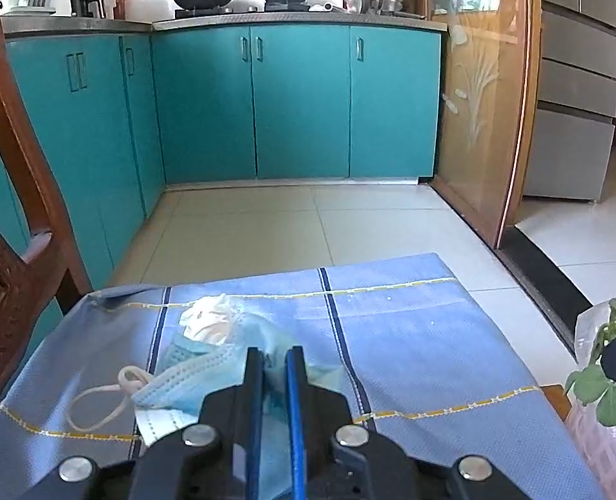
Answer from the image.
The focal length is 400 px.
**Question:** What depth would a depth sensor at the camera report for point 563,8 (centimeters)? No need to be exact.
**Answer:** 130 cm

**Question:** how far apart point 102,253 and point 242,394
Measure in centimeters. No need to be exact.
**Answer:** 109 cm

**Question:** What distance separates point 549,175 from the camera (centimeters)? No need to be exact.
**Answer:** 172 cm

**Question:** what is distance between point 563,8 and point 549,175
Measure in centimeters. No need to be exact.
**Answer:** 85 cm

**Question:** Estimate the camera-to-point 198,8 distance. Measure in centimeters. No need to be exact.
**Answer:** 152 cm

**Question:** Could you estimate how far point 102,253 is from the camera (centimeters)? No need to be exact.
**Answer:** 102 cm

